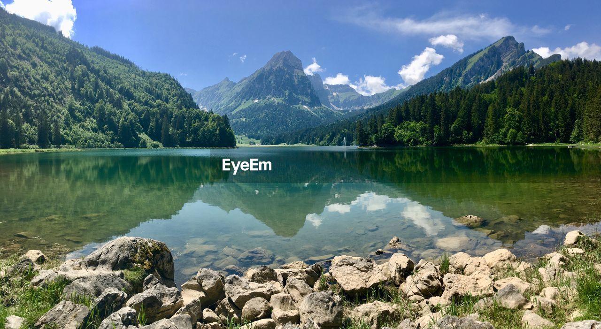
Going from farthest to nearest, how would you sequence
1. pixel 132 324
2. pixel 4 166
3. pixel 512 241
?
pixel 4 166, pixel 512 241, pixel 132 324

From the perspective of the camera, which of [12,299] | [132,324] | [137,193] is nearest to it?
[132,324]

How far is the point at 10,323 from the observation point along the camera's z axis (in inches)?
238

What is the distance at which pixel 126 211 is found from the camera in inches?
866

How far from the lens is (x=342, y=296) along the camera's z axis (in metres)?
8.89

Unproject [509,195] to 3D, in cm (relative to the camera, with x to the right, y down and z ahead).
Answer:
(1784, 261, 2569)

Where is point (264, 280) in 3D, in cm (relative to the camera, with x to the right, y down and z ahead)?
(-114, 368, 954)

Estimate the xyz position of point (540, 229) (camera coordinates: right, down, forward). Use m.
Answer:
(12.59, 3.43, 15.78)

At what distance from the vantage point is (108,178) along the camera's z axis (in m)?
42.2

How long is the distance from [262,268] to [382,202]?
16180mm

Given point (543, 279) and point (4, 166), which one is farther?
point (4, 166)

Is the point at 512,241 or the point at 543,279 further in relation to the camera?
the point at 512,241

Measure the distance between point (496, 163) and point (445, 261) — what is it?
56.0 m

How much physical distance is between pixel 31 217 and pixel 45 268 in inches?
493

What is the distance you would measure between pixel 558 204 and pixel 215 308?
80.3 ft

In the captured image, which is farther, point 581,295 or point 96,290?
point 96,290

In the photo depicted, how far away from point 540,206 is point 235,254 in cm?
2092

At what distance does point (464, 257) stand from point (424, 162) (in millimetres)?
57890

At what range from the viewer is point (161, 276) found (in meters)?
10.3

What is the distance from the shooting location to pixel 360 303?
29.5 ft

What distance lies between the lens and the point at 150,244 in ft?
34.6

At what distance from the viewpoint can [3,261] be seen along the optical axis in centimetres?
1102

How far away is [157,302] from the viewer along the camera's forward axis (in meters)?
7.16
